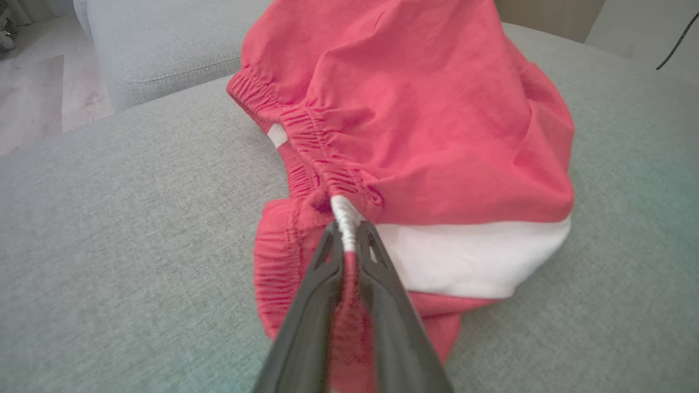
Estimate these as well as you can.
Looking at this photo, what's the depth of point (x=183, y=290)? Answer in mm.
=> 117
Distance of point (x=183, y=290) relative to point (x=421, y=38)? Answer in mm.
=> 187
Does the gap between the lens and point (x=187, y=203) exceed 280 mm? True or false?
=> false
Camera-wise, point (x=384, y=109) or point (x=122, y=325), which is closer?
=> point (x=122, y=325)
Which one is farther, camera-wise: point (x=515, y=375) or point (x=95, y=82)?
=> point (x=95, y=82)
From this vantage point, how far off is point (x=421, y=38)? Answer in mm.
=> 159
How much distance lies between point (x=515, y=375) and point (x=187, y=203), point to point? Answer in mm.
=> 178
